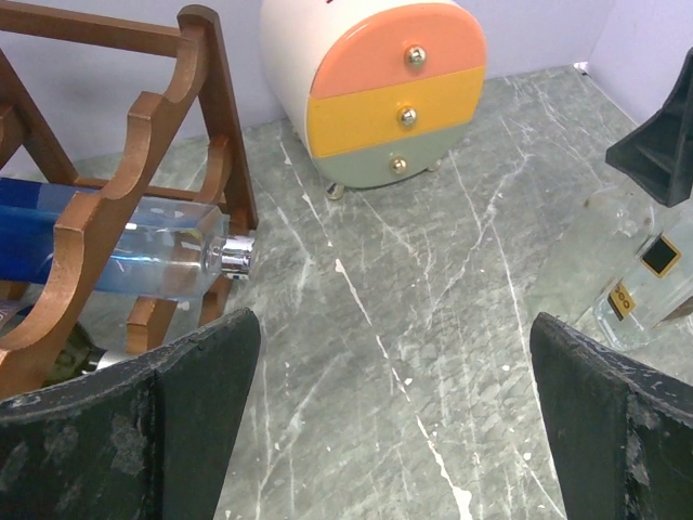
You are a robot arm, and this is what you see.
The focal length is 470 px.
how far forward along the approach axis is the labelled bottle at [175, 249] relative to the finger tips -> 13.5 centimetres
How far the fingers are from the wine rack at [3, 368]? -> 18.8 centimetres
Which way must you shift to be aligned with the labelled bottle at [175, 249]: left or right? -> left
